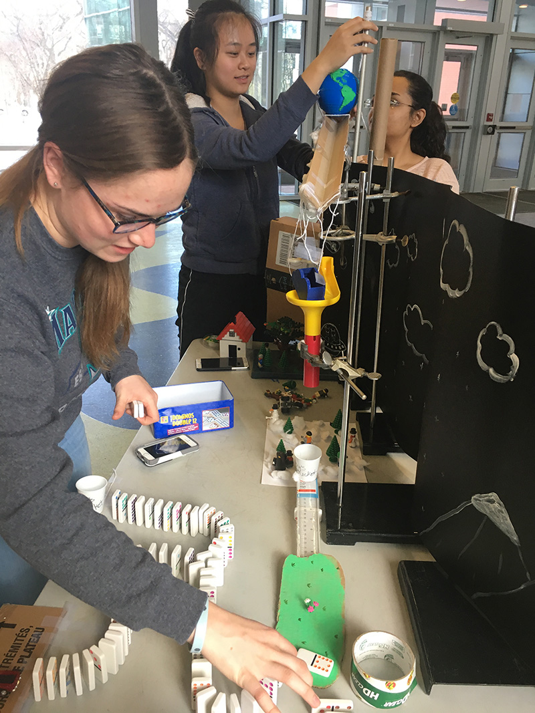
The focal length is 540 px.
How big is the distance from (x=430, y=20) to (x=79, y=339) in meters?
7.23

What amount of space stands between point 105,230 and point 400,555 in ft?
2.28

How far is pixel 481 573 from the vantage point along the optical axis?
0.73 m

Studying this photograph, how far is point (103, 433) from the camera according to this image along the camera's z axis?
8.11ft

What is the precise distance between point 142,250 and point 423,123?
4.02 meters

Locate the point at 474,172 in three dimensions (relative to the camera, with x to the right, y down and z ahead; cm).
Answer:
(278, -247, 727)

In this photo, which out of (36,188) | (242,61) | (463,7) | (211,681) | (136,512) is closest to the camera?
(211,681)

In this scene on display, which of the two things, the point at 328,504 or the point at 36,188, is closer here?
the point at 36,188

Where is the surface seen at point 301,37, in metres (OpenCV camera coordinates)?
(0.40, -3.74, 6.34)

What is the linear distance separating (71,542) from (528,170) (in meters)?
8.41

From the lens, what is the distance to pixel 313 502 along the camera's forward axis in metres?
1.00

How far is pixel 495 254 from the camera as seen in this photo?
0.68 m

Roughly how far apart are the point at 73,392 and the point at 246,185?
919mm

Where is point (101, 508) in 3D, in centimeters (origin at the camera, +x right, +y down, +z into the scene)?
(-30, 28, 99)

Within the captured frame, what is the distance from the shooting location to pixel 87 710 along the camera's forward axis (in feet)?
2.17

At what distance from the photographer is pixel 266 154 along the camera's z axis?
142 cm

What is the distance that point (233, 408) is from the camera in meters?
1.26

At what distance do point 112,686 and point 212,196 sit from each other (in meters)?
1.30

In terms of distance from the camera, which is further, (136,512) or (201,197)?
(201,197)

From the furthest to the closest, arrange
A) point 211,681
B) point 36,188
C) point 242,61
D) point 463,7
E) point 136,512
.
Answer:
point 463,7 → point 242,61 → point 136,512 → point 36,188 → point 211,681

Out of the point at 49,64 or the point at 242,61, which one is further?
the point at 242,61

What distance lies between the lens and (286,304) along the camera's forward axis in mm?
1677

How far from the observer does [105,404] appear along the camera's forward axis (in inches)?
108
